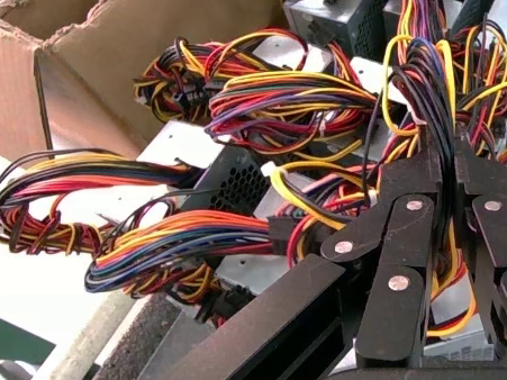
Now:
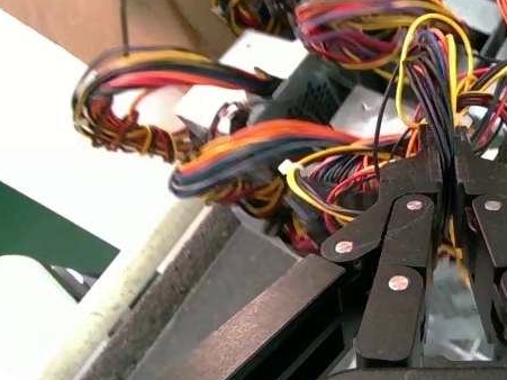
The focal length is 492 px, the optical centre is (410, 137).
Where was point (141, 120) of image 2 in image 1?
[63, 220]
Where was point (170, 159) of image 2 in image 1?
[97, 254]
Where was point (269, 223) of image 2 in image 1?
[200, 308]
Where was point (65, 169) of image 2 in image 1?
out of view
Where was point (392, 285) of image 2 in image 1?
on the gripper
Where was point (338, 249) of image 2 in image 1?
on the gripper
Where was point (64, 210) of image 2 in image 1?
out of view
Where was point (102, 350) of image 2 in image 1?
out of view
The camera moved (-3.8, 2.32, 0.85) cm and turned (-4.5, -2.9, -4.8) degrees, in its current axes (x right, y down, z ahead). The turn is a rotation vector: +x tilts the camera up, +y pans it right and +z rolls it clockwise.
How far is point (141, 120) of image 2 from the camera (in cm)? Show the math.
In image 1: (63, 220)
Lens distortion: small
Corrected for the turn = (63, 220) rotated by (4.5, 2.9, 4.8) degrees = (98, 152)
Shift in x = 98 − 141 = -43 px
Pixels from centre = 98 − 410 = -312 px
Depth = (focal length × move right − pixels from centre × move ahead) / shift = (492 × (-3.8) − (-312) × 0.85) / (-43) = (-1869.6 − (-265.2)) / (-43) = -1604.4 / (-43) = 37.3 cm
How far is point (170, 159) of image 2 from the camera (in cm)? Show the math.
In image 1: (97, 254)
Lens distortion: small
Corrected for the turn = (97, 254) rotated by (4.5, 2.9, 4.8) degrees = (128, 187)
Shift in x = 128 − 170 = -42 px
Pixels from centre = 128 − 410 = -282 px
Depth = (focal length × move right − pixels from centre × move ahead) / shift = (492 × (-3.8) − (-282) × 0.85) / (-42) = (-1869.6 − (-239.7)) / (-42) = -1629.9 / (-42) = 38.8 cm
